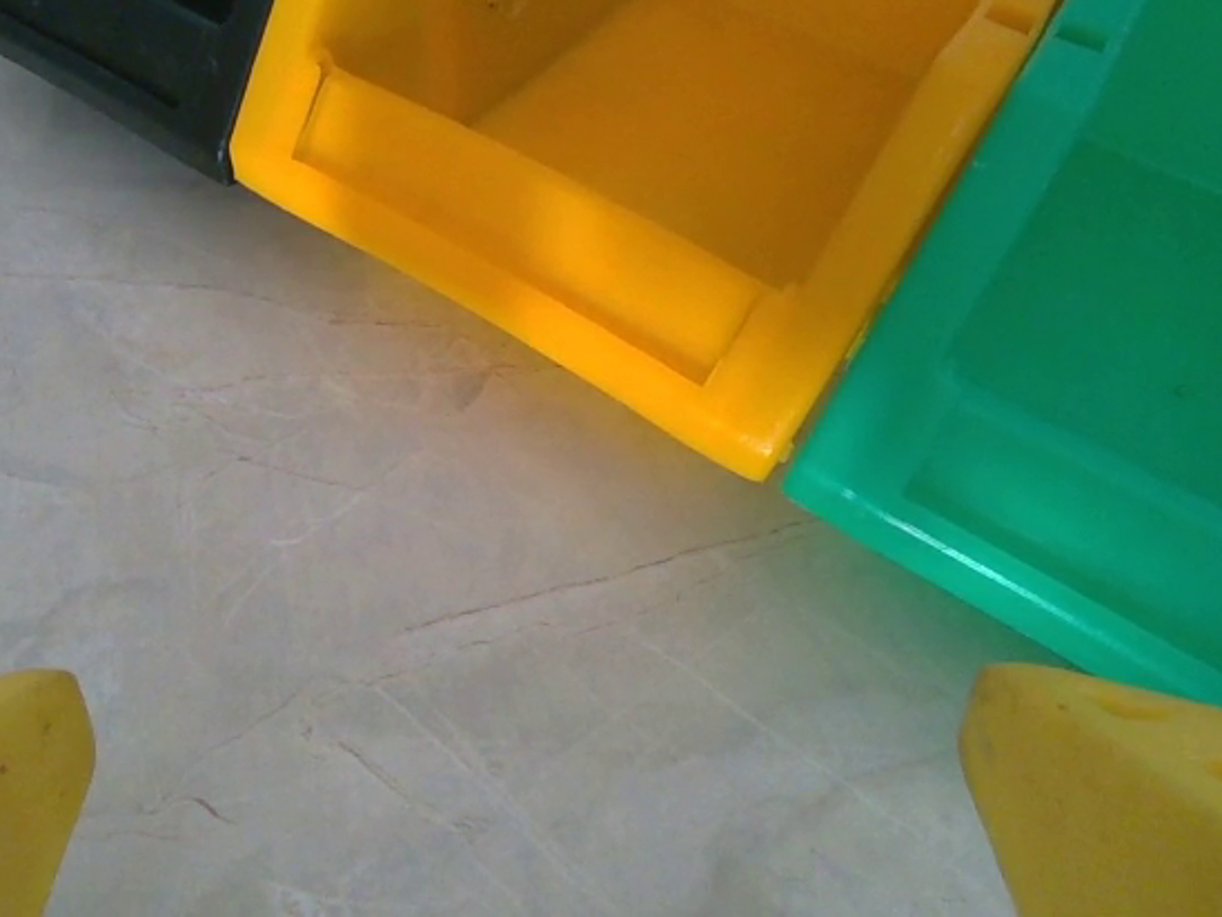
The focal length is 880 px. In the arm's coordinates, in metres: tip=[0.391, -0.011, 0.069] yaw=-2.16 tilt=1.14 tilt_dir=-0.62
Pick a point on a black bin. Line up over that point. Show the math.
Black bin: at (136, 3)
Going straight down, the gripper lands at: (502, 830)
Gap right in the image ≈ -0.079 m
Gap up in the image ≈ 0.144 m
Image right, in the arm's axes = (cos(yaw), sin(yaw)) = (cos(-2.16), sin(-2.16)) = (-0.556, -0.831)
Image up, in the arm's axes = (-sin(yaw), cos(yaw)) = (0.831, -0.556)
Move = gap right × image right + gap up × image up = -0.079 × (-0.556, -0.831) + 0.144 × (0.831, -0.556) = (0.164, -0.014) m
Target = tip + move = (0.391, -0.011) + (0.164, -0.014) = (0.555, -0.025) m
Length of the move = √(0.164² + (-0.014)²) = 0.165 m
Lined up already (within 0.02 m)? 0.165 ≥ 0.02, so no
